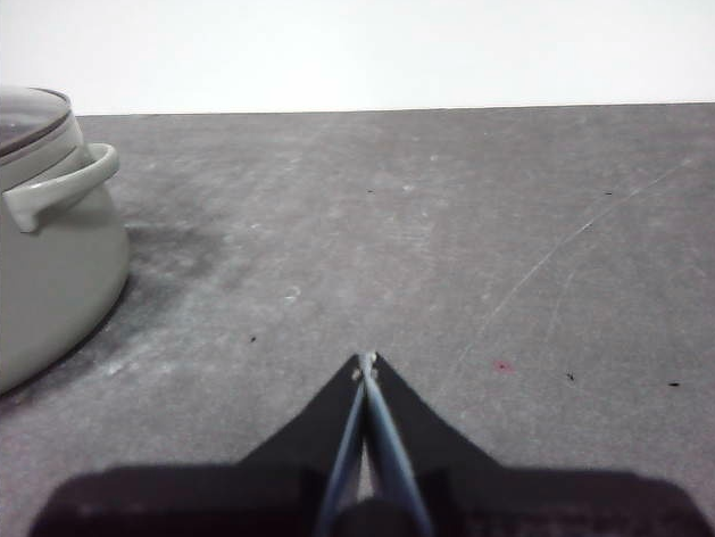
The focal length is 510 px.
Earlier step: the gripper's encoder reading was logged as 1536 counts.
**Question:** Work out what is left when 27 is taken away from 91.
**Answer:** 64

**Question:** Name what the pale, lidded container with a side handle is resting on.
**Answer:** A grey, scuffed surface

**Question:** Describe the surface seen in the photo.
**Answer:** Grey, worn tabletop with scratches and specks

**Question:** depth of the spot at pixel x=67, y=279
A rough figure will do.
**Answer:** Somewhere near 31 cm.

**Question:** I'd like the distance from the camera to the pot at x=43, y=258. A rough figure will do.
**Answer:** 29 cm.

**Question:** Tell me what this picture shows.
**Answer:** A robot gripper points out over a scuffed grey surface, with part of a pale lidded pot at the left edge and a white background behind.

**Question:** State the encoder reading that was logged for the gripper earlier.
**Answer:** The logged encoder reading was 1536 counts.

